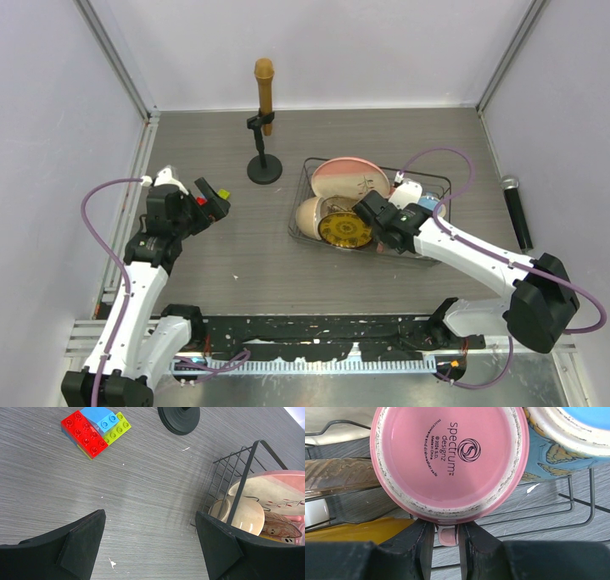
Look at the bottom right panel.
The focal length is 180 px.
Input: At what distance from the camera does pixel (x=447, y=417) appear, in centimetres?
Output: The depth is 10.2 cm.
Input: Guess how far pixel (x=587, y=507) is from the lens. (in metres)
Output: 0.238 m from the camera.
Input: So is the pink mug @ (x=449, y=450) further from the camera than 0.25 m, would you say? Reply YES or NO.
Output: NO.
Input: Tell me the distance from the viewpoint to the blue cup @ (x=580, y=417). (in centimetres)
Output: About 8.5 cm from the camera.
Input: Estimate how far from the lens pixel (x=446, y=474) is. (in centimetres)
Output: Its depth is about 10.3 cm.
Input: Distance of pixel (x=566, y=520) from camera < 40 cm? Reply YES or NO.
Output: YES.
